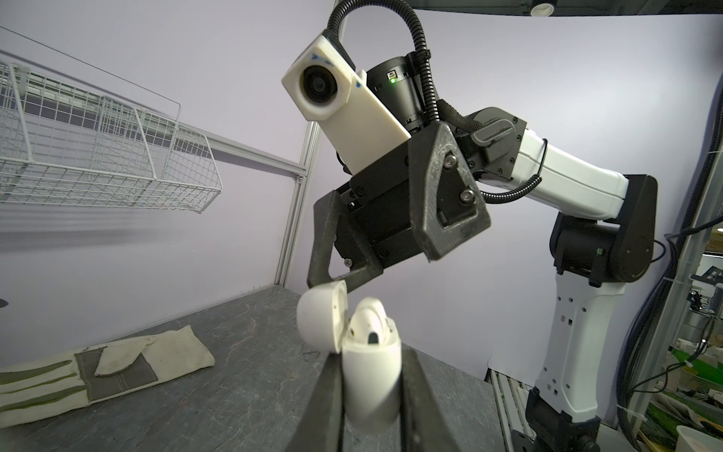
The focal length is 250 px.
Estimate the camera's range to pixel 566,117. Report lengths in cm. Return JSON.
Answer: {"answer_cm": 65.8}
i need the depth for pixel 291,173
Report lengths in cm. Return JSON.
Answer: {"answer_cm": 87.0}
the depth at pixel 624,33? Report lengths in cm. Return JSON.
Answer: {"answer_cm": 61.8}
